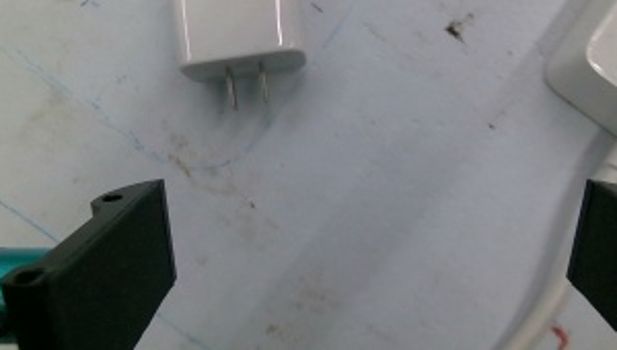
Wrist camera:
**Question:** Any idea how far pixel (490, 122) is from the point at (233, 11)?
**Answer:** My estimate is 111 mm.

**Question:** Next, the distance between pixel (223, 227) and pixel (449, 132).
**Answer:** They're about 102 mm apart.

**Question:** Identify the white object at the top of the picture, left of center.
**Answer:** It is a white plug-in power adapter.

**Question:** Is the separation between pixel (595, 237) and the camera under 190 mm?
**Answer:** yep

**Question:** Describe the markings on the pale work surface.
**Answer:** Thin blue lines and brownish smudges

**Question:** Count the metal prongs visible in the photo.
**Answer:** There are two metal prongs.

